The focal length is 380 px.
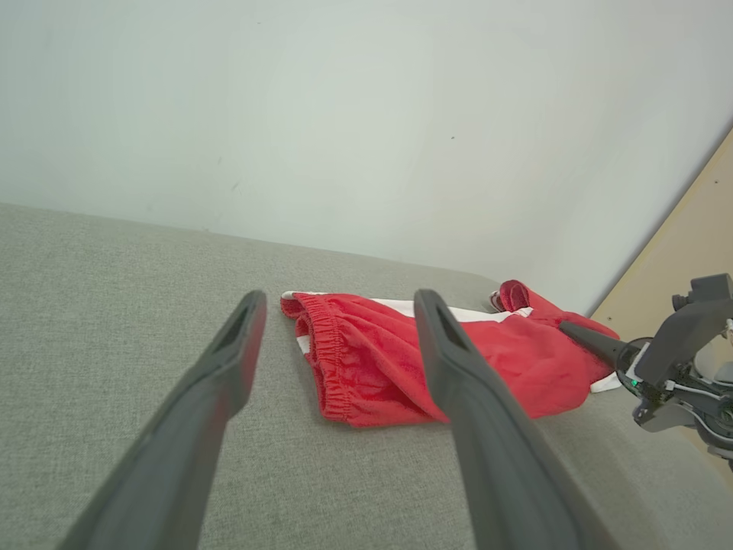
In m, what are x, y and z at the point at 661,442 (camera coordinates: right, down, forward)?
(0.341, 0.194, 0.448)

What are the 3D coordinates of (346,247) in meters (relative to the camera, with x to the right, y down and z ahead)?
(-0.042, -0.056, 0.761)

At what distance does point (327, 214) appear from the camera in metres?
0.704

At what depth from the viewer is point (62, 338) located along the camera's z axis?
0.208m

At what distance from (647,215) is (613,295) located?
264mm

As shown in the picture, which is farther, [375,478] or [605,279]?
[605,279]

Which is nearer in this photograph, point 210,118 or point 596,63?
point 210,118

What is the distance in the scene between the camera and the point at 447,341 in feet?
0.281

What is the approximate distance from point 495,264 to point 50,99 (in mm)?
955

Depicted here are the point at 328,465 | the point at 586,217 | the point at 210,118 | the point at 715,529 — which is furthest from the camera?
the point at 586,217

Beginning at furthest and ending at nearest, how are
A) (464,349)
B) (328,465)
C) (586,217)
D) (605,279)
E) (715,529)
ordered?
(605,279) → (586,217) → (715,529) → (328,465) → (464,349)

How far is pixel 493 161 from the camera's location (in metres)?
0.813

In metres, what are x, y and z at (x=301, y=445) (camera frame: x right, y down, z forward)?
(-0.039, 0.102, 0.222)

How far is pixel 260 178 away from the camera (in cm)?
61.3

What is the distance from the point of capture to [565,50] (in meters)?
0.749

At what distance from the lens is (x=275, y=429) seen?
223 mm

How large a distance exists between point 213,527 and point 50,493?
0.073 metres

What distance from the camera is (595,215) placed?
3.483ft

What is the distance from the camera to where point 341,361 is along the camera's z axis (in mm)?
251

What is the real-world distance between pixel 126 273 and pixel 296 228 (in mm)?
423

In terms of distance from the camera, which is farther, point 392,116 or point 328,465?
point 392,116

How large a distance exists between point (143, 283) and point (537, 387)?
324 millimetres

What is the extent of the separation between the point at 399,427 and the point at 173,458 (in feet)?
0.761
